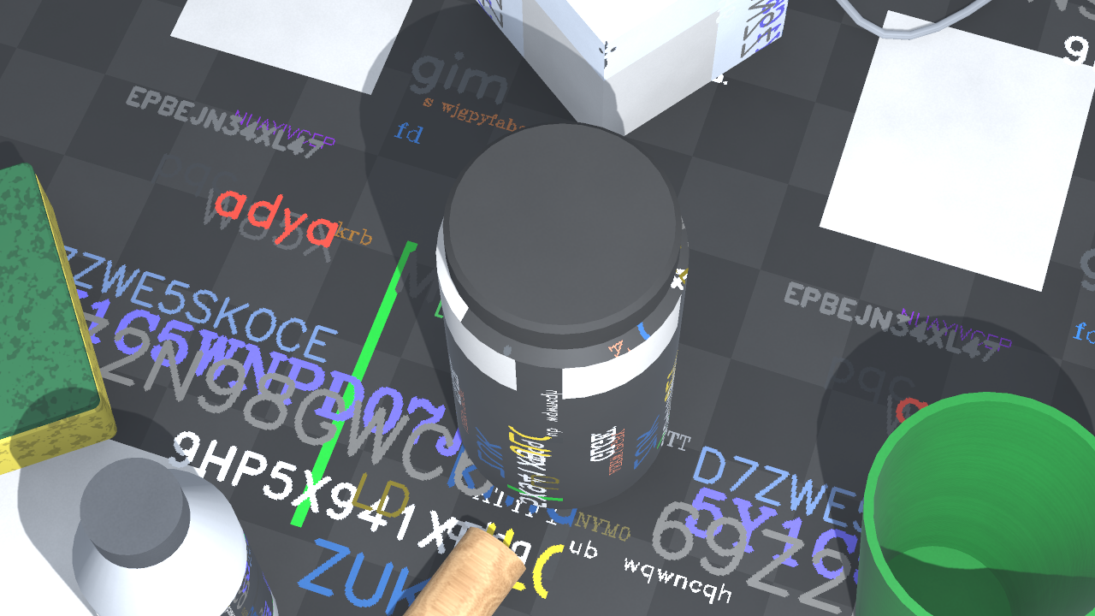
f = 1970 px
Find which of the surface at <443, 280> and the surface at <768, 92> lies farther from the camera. The surface at <768, 92>.
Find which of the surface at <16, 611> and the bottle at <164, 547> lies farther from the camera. The surface at <16, 611>.
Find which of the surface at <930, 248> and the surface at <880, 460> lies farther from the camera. The surface at <930, 248>.
